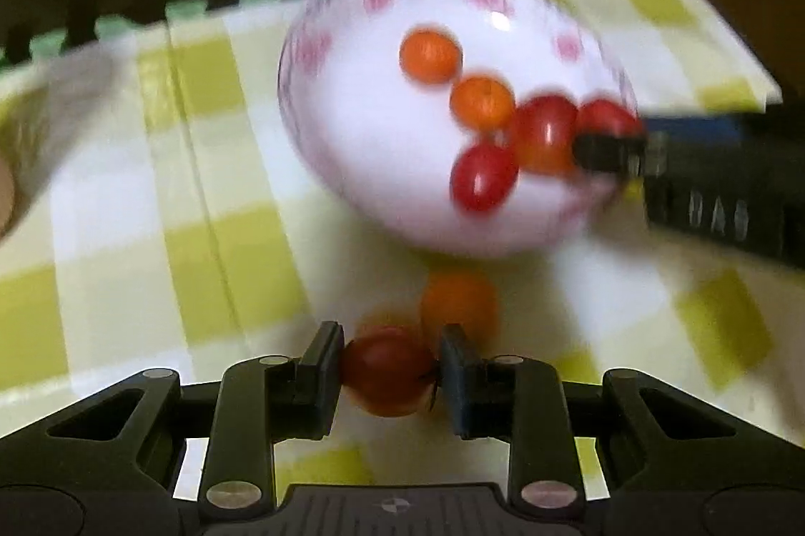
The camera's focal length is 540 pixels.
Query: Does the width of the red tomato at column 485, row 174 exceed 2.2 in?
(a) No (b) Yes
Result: a
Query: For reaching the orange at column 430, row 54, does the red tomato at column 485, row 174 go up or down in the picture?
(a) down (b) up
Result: b
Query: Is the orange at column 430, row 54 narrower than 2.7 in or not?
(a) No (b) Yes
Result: b
